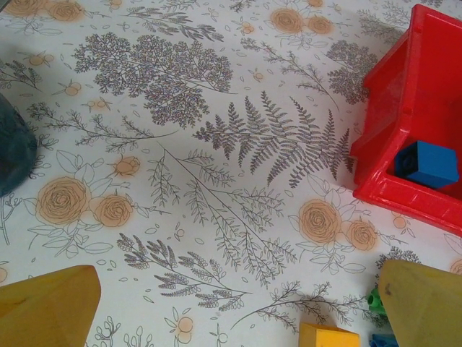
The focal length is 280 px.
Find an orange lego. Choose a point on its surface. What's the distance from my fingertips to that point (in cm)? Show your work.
Where the fingertips would meet: pixel (238, 277), depth ≈ 9.4 cm
Orange lego: pixel (328, 336), depth ≈ 19.0 cm
Ahead = object depth − fingertip depth = 19.0 − 9.4 = 9.6 cm
Right of the fingertips ≈ 6.3 cm
Down from the fingertips ≈ 7.6 cm
Distance = √(ahead² + right² + down²) = √(9.6² + 6.3² + 7.6²) = 13.8 cm
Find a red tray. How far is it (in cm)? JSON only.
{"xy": [426, 87], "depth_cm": 31.0}
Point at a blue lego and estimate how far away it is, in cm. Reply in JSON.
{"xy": [426, 163], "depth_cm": 24.9}
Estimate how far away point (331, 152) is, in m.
0.278
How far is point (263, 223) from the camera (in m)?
0.243
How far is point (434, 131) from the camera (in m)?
0.303
